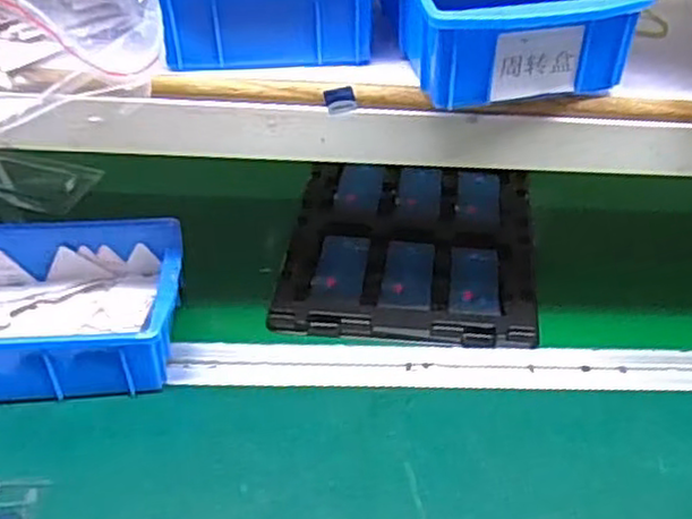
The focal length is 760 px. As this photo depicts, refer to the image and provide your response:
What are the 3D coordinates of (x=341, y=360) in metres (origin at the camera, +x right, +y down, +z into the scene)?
(0.000, 0.079, 0.597)

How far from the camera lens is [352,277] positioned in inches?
25.97

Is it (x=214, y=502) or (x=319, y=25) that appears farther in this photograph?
(x=214, y=502)

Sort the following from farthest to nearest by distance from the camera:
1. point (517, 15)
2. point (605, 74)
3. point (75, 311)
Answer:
point (75, 311), point (605, 74), point (517, 15)

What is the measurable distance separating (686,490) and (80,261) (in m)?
0.490

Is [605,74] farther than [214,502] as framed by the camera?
No

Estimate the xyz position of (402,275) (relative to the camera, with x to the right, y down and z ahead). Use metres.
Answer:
(0.052, 0.014, 0.658)

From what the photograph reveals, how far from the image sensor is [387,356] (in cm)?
60.2

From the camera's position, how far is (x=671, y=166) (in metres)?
0.478

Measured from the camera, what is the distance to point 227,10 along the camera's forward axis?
0.440 meters

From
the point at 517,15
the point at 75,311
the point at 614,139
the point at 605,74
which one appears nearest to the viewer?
the point at 517,15

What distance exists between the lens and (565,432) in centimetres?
53.4

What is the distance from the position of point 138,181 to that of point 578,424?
48.8 cm

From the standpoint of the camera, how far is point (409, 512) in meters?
0.492

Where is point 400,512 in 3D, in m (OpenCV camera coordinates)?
(0.037, 0.164, 0.493)

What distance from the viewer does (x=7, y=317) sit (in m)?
0.591

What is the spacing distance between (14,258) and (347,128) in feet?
1.022

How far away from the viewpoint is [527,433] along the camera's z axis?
534 millimetres

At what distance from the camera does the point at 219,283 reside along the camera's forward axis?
2.710 ft

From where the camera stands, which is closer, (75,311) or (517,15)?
(517,15)

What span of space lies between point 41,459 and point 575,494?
1.175 ft

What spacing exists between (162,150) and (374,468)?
0.817 ft

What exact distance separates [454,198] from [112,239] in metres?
0.310
